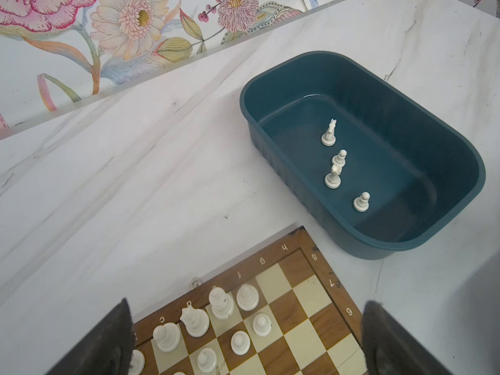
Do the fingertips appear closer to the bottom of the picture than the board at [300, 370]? No.
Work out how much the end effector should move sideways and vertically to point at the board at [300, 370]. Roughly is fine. 44 millimetres right and 147 millimetres down.
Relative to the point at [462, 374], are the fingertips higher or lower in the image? The fingertips are higher in the image.
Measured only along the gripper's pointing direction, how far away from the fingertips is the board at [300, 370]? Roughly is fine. Roughly 62 millimetres ahead of the tips.
